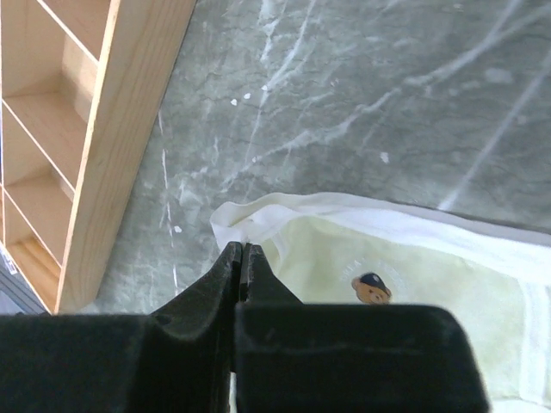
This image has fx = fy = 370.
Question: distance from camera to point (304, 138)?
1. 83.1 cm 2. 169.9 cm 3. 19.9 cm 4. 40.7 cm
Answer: 3.

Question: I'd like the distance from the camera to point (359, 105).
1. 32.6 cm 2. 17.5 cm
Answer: 2.

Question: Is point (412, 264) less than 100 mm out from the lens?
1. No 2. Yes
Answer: 1.

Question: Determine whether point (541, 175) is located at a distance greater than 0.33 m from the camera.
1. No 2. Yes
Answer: 1.

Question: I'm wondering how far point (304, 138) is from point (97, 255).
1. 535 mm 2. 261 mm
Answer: 2.

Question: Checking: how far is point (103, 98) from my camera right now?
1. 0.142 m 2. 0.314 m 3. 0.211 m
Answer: 3.

